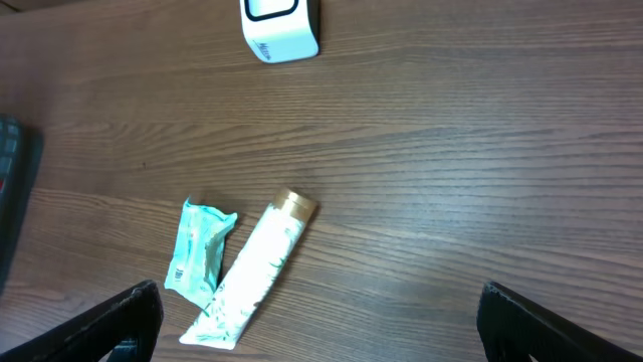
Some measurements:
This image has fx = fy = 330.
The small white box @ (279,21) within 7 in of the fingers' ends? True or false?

False

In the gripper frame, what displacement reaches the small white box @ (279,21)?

Left by 1.9 in; up by 3.2 in; forward by 14.3 in

